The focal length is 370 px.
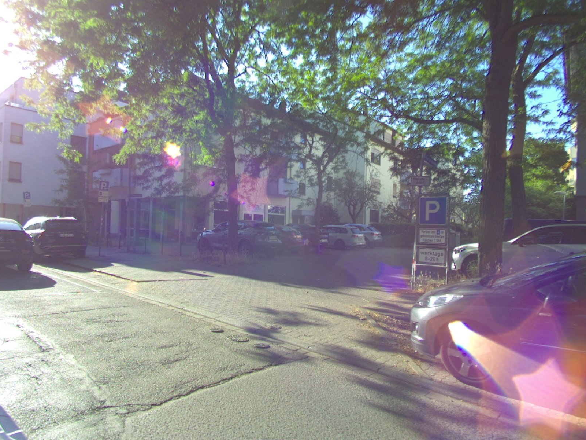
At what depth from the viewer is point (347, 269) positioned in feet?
48.2

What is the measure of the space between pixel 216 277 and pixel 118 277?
3.01m

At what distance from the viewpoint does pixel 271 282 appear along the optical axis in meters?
10.6

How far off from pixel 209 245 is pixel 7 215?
2245cm

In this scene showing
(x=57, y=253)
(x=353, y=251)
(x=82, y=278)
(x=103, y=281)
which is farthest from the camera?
(x=353, y=251)

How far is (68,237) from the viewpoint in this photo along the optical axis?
46.3 ft

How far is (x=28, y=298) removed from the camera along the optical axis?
7676mm

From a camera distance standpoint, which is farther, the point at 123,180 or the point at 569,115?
the point at 123,180

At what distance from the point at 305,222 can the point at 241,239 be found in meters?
16.6

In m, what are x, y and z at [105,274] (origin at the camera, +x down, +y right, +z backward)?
(1.73, -6.11, -11.61)

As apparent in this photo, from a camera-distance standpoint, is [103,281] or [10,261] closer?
[10,261]

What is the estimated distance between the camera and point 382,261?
19.2 m

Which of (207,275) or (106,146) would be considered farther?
(106,146)

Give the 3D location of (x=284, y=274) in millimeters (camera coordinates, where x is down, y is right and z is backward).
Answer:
(1822, -313, -12559)

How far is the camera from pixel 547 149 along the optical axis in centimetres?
1462

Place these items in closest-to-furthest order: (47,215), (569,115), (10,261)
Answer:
1. (569,115)
2. (10,261)
3. (47,215)

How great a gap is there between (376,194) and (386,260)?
16.9m

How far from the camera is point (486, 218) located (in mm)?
8674

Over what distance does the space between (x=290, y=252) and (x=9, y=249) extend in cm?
1101

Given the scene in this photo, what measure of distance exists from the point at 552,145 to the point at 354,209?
19.9 meters

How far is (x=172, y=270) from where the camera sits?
508 inches

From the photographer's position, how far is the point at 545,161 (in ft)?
50.3

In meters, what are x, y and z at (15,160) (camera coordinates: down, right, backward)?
(-4.46, -21.47, -27.21)
